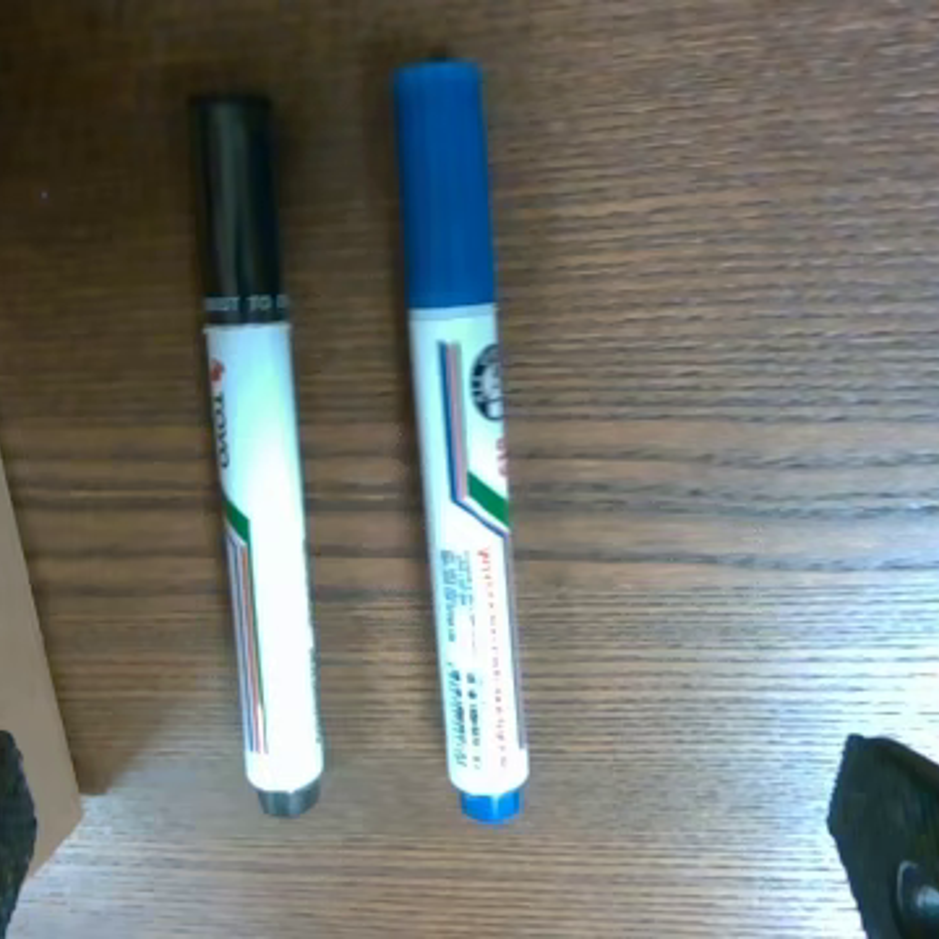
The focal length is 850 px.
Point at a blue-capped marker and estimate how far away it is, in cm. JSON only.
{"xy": [455, 366], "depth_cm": 14.4}
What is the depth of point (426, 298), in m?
0.143
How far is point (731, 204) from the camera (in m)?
0.147
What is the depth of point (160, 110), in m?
0.156
